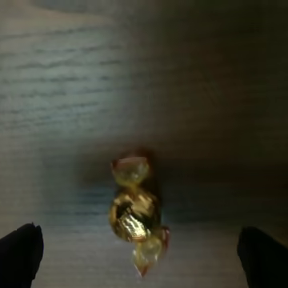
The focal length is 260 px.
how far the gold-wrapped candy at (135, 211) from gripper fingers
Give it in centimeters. 0.8 centimetres
